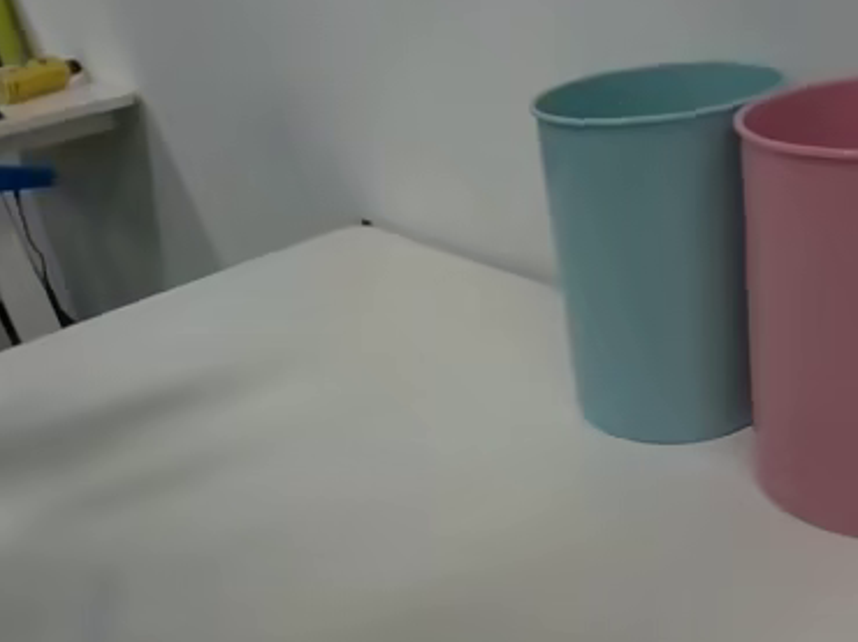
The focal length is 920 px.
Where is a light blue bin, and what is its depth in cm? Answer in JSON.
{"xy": [662, 253], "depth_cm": 55.6}
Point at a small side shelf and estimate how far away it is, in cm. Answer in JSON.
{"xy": [45, 107], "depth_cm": 163.3}
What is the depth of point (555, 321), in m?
0.827
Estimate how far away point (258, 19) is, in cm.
114.7
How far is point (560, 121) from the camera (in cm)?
54.0
